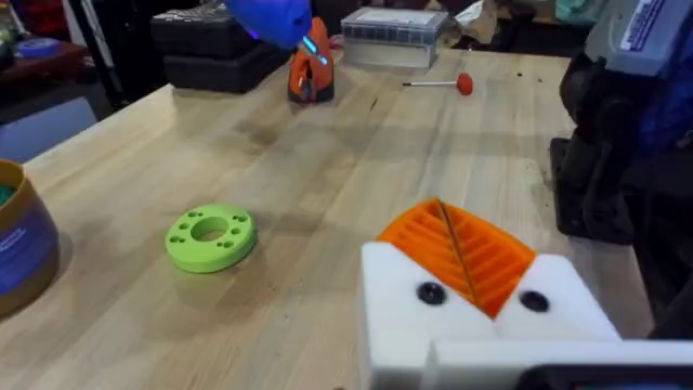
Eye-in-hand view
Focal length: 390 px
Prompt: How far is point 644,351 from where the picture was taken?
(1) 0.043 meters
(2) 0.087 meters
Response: 2

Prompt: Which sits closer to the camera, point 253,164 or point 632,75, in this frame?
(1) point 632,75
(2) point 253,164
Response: 1

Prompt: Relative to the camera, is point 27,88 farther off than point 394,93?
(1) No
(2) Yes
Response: 2

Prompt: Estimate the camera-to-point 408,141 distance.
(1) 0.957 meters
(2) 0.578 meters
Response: 2

